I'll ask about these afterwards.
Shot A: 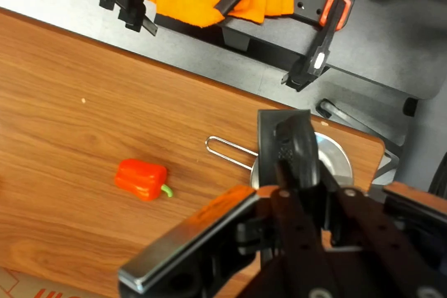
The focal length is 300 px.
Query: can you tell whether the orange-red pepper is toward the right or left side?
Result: left
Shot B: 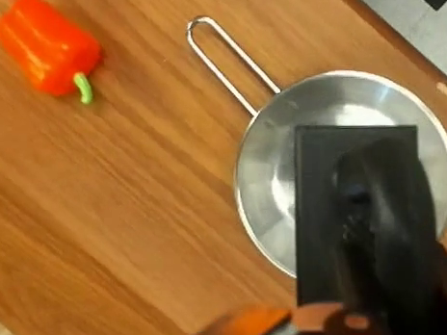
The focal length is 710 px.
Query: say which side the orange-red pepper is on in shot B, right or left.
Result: left
